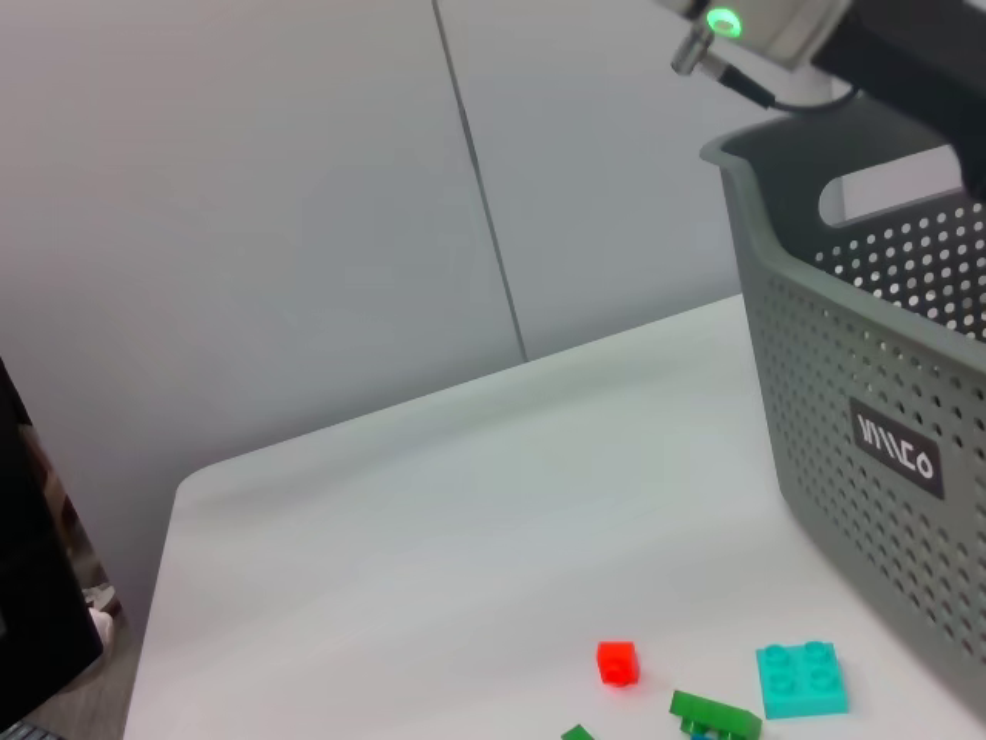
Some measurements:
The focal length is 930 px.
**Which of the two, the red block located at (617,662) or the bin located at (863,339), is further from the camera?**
the red block

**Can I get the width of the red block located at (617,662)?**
1.7 cm

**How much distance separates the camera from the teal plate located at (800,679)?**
37.7 cm

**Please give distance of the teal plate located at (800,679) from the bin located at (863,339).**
14.0 cm

